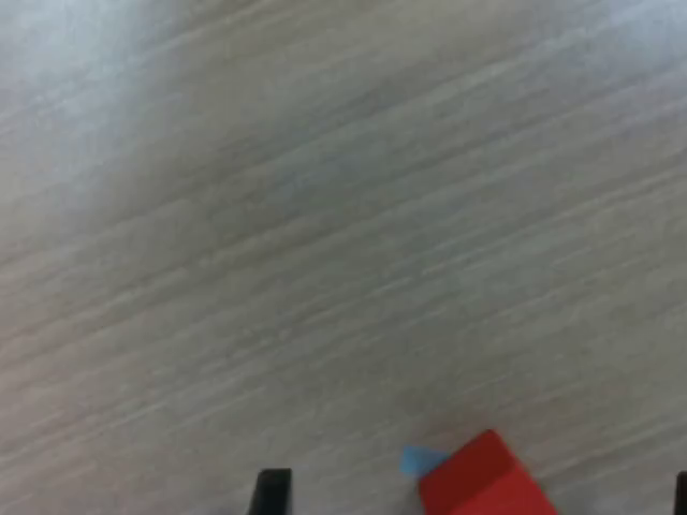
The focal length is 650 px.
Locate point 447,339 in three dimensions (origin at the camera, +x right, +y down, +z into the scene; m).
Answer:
(0.027, 0.021, 0.172)

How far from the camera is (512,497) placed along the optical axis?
14.9 centimetres

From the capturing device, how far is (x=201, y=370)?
0.173 meters

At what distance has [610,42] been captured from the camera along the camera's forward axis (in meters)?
0.165

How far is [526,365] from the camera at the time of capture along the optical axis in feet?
0.564

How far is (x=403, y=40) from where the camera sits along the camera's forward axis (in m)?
0.165

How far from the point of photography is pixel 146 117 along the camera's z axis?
6.60 inches

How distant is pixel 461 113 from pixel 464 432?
0.083 metres

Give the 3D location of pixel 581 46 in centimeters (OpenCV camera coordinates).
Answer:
(5.9, -5.3, 16.5)

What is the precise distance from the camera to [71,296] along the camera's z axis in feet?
0.564

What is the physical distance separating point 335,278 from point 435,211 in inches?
1.22

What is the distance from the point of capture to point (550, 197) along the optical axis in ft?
0.553

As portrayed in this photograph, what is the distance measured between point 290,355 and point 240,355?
0.51 inches

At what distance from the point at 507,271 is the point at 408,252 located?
0.085ft

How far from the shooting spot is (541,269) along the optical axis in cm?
17.0

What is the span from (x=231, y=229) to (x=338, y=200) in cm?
2.9

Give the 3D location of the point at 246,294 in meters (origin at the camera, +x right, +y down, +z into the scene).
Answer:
(-0.025, 0.009, 0.171)

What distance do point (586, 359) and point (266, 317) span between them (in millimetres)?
84
